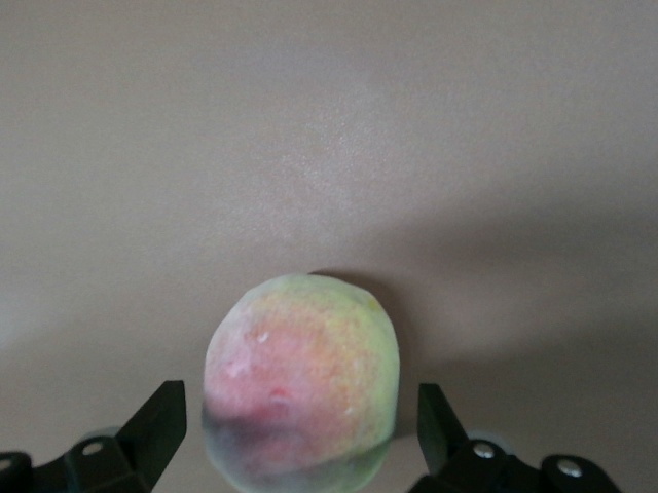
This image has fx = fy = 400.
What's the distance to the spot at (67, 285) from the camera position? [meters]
~0.214 meters.
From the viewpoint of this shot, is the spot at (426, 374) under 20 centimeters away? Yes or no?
Yes.
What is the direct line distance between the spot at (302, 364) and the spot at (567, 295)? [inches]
~4.3 inches.
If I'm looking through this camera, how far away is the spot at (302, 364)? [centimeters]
~11.7 centimeters.
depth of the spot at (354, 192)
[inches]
~6.8 inches.
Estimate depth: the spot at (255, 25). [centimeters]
~17.6 centimeters.
